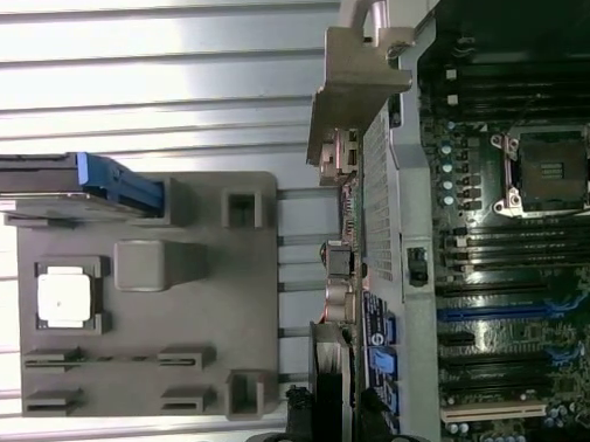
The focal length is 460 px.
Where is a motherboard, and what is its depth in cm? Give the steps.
Position in the image: (560, 159)
Endpoints: (553, 63), (553, 429)
Span in pixels = 429 - 63 = 366 px
Real span ≈ 30.6 cm
Depth = focal length · real span / span in pixels = 460 · 30.6 / 366 = 38.5 cm
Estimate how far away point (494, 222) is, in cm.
38.3
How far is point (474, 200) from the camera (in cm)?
38.1
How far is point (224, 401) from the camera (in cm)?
35.7
